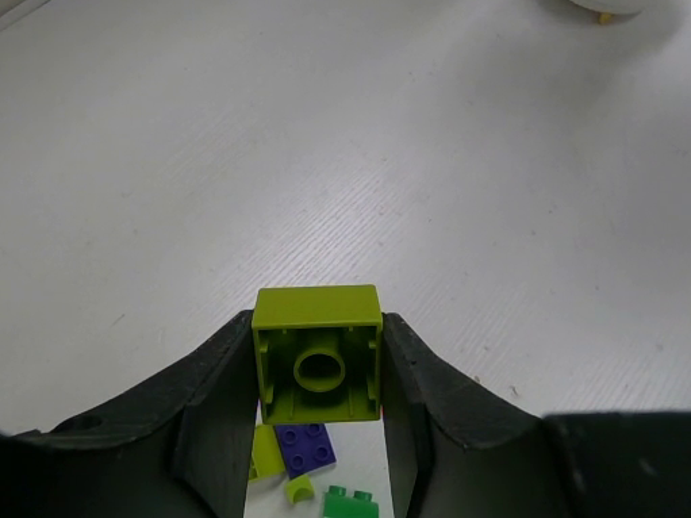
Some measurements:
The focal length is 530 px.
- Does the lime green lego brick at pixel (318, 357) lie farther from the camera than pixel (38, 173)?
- No.
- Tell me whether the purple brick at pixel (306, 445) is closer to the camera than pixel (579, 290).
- Yes.
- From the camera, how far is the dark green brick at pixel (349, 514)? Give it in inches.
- 11 inches.
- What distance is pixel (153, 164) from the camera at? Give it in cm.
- 41 centimetres.
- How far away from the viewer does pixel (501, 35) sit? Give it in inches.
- 20 inches.
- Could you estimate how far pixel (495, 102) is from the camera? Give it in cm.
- 47 centimetres.
